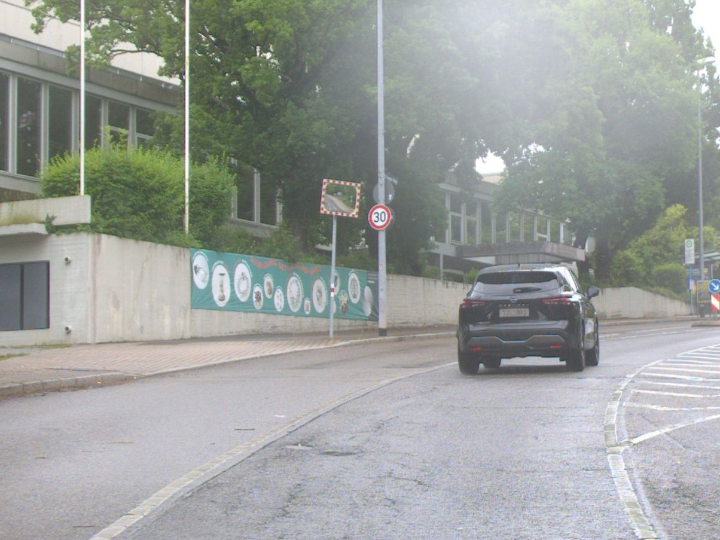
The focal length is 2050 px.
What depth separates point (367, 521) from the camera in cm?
1272

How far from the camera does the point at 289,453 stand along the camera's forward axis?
695 inches

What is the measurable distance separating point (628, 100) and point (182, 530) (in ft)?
218

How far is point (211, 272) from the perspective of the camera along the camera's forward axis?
49173 millimetres

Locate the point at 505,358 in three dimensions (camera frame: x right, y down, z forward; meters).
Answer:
(2.06, 1.26, 29.12)

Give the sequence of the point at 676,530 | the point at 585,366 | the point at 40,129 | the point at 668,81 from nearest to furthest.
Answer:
1. the point at 676,530
2. the point at 585,366
3. the point at 40,129
4. the point at 668,81

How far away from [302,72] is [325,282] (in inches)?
222

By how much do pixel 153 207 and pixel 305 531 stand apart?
3549 cm

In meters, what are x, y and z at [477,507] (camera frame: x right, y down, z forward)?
(0.77, 1.55, 13.42)

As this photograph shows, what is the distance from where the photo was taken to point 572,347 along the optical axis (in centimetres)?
2875

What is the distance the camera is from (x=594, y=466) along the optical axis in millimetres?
16275

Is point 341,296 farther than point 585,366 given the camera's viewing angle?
Yes

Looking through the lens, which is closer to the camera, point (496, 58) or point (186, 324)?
point (186, 324)

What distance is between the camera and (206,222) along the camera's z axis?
1961 inches

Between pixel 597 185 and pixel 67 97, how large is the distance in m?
24.9

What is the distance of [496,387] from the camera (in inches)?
1063

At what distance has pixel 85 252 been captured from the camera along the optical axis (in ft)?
150

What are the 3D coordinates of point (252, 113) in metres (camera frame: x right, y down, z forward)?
(-2.97, -4.26, 56.57)

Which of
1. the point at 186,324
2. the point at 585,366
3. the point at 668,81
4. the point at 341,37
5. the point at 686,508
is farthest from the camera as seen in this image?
the point at 668,81

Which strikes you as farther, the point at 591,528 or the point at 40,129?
the point at 40,129

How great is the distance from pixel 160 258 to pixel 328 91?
12280mm

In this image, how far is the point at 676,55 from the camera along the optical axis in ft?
260

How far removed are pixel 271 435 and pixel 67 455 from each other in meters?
2.86
